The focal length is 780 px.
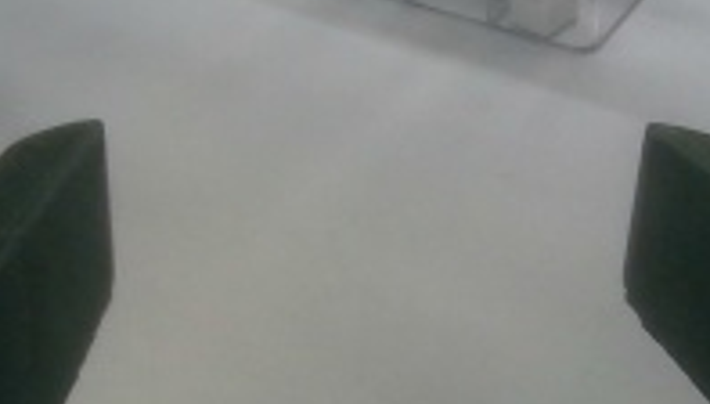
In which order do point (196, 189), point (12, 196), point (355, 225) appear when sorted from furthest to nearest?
point (196, 189)
point (355, 225)
point (12, 196)

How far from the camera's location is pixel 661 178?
0.094 metres

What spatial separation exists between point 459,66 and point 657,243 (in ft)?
0.700

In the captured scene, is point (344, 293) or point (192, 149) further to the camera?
point (192, 149)

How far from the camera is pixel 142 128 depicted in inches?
11.82

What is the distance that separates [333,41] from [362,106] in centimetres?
4.7

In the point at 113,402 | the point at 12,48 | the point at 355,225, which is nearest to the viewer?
the point at 113,402

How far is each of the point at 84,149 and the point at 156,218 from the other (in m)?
0.183

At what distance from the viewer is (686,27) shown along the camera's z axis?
0.301 m

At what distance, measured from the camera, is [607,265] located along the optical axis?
23.1cm

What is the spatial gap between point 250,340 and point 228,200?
0.058m

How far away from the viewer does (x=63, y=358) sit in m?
0.079

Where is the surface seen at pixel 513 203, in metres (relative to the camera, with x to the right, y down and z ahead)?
(0.049, 0.000, 0.251)

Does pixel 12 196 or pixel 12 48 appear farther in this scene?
pixel 12 48

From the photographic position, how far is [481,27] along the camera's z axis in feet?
1.043

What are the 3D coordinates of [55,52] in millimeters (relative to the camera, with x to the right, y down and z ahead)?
(-139, -69, 348)

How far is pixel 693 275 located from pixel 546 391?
0.124 metres

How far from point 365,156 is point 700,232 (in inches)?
7.47

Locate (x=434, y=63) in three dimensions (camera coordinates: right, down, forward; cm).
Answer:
(3.1, -5.5, 30.6)

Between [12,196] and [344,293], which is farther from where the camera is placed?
[344,293]

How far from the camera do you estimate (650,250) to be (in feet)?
0.318

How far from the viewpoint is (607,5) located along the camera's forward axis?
28.8cm

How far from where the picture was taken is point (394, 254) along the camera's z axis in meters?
0.242
